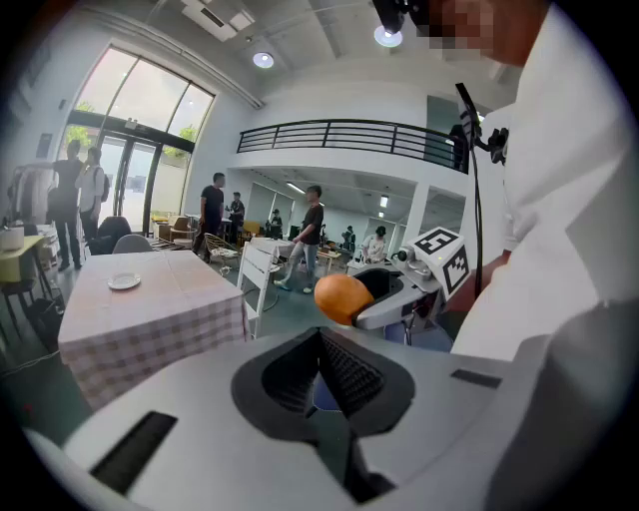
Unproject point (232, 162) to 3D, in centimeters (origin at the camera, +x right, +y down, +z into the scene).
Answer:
(-276.8, -293.0, 397.2)

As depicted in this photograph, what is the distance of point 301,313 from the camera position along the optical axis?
2.075 metres

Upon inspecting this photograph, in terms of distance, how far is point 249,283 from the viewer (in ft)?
8.154

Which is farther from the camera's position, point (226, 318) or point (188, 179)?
point (188, 179)

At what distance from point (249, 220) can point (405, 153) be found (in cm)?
549.7

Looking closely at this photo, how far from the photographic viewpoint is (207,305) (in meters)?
0.467

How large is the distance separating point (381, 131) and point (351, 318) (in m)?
3.784

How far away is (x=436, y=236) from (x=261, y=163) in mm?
4488

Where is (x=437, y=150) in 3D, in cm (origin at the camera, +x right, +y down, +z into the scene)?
(234.6, -205.4, 215.7)

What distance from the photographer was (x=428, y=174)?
7.118ft

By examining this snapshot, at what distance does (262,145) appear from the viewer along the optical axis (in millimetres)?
3664

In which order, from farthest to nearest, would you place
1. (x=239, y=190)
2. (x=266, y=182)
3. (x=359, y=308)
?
(x=266, y=182)
(x=239, y=190)
(x=359, y=308)

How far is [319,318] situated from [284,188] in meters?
5.473

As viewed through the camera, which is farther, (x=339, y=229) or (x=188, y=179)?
(x=339, y=229)

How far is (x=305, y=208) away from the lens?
229.73 inches

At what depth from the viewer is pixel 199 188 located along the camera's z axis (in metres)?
3.462

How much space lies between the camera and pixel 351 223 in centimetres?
534.6
